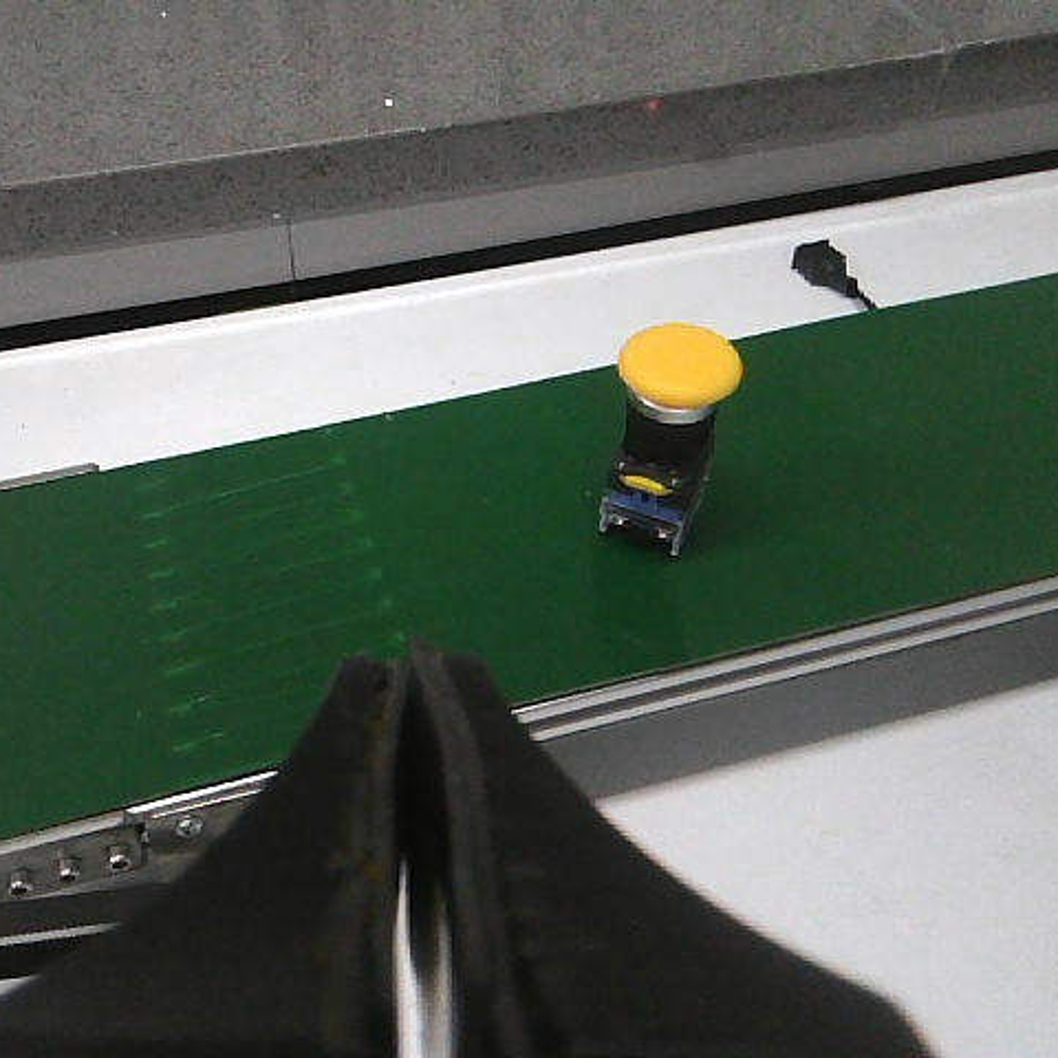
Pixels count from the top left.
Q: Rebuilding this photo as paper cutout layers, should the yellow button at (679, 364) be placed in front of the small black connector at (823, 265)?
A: yes
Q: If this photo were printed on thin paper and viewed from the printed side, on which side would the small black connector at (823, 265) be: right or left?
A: right
